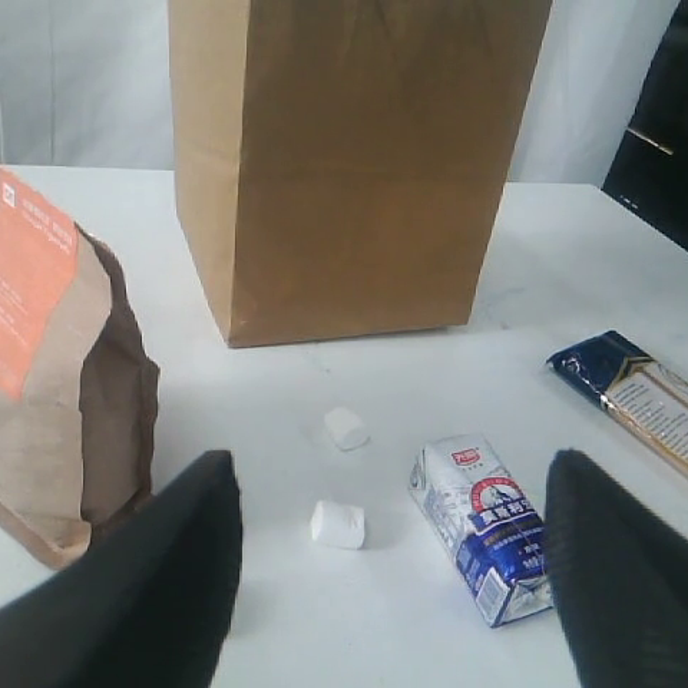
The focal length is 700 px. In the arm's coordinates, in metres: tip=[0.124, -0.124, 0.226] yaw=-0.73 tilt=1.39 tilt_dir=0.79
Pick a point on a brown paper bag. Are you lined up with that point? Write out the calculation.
Brown paper bag: at (45, 379)
Going straight down, the gripper lands: below the picture
Gap right in the picture ≈ -0.115 m
Gap up in the picture ≈ 0.153 m
Picture right, in the arm's axes = (cos(yaw), sin(yaw)) = (cos(-0.73), sin(-0.73)) = (0.745, -0.667)
Picture up, in the arm's axes = (-sin(yaw), cos(yaw)) = (0.667, 0.745)
Move = gap right * picture right + gap up * picture up = -0.115 * (0.745, -0.667) + 0.153 * (0.667, 0.745) = (0.016, 0.191) m
Goal = tip + move = (0.124, -0.124) + (0.016, 0.191) = (0.140, 0.067) m
Distance to move = sqrt(0.016^2 + 0.191^2) = 0.192 m
Lined up (within 0.02 m)? 0.192 >= 0.02, so no
